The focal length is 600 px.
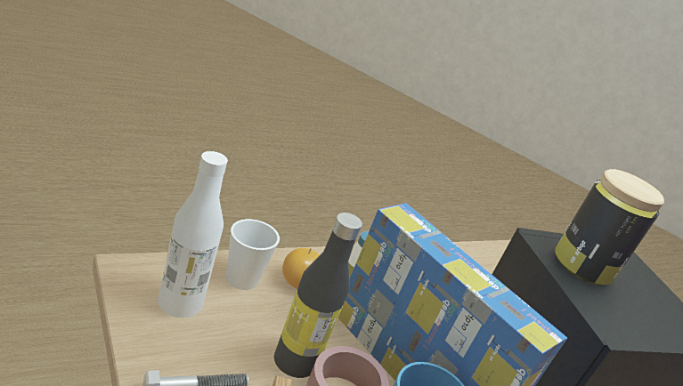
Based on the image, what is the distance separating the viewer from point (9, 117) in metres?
2.59

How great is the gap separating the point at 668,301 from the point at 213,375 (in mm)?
622

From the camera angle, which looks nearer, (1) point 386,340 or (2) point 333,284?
(2) point 333,284

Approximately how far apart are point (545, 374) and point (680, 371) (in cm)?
16.6

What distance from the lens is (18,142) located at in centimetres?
245.5

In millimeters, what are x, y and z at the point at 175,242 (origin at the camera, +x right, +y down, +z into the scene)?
(-204, 61, 743)

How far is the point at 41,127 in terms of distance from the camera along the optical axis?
259.8cm

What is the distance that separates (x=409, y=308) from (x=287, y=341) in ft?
0.53

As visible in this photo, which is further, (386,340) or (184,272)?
(386,340)

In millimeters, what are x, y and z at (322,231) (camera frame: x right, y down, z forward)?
(-80, 167, 2589)

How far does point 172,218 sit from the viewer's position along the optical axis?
234.7 centimetres

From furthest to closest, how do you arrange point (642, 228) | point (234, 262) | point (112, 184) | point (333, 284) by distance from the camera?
point (112, 184), point (234, 262), point (642, 228), point (333, 284)

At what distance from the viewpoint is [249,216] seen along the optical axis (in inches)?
99.09

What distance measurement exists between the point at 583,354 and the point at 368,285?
0.29m

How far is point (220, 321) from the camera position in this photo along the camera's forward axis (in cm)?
81.2

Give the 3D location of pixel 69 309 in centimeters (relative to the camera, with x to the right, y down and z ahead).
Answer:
(-81.9, 35.2, 182.1)

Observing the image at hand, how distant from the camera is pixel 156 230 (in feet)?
7.40

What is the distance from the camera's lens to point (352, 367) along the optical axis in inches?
30.76

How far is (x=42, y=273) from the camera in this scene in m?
1.91

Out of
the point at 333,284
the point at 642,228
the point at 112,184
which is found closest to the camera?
the point at 333,284

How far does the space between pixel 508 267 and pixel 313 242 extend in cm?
166.6

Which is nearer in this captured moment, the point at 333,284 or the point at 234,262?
the point at 333,284

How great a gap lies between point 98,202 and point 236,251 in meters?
1.65
